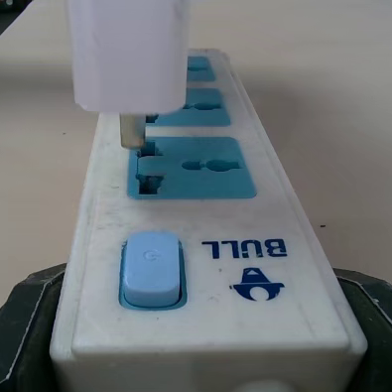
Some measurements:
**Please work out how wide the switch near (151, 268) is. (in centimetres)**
1.0cm.

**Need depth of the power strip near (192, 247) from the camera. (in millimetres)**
78mm.

